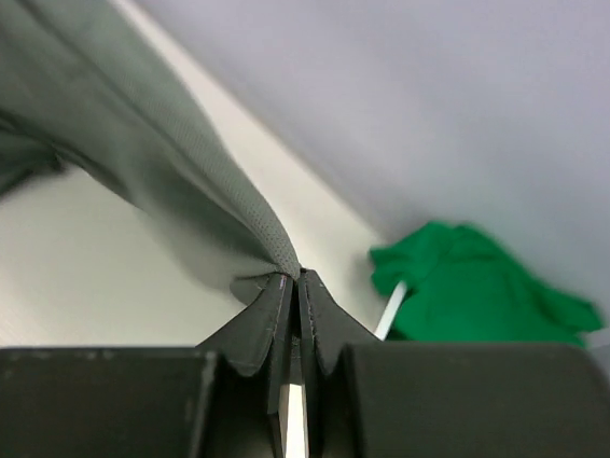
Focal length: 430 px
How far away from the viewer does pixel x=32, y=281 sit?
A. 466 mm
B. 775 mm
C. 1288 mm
A
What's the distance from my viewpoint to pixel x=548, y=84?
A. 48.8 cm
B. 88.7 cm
A
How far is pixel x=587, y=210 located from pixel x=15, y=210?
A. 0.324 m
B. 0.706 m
B
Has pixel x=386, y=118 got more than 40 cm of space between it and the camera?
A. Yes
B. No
A
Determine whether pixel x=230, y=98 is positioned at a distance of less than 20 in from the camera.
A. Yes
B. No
B
